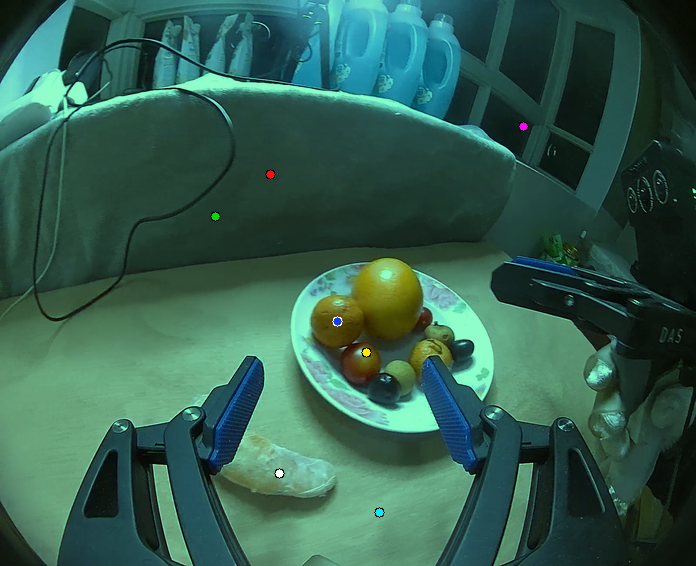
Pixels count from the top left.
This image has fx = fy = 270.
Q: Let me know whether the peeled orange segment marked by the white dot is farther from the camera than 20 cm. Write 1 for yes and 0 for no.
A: 0
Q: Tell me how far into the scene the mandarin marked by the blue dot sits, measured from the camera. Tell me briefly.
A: Looks like 19.1 cm.
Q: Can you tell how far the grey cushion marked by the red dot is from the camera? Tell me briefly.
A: Somewhere near 23.8 cm.
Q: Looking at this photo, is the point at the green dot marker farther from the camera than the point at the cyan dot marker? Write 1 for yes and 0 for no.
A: 1
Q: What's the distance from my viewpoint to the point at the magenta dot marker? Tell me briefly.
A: About 119.1 cm.
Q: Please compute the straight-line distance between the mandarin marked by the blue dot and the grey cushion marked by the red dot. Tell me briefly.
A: Around 15.8 cm, point to point.
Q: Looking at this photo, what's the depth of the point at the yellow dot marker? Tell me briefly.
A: Approximately 19.5 cm.
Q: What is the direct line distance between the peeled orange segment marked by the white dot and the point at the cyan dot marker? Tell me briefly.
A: ~7.3 cm
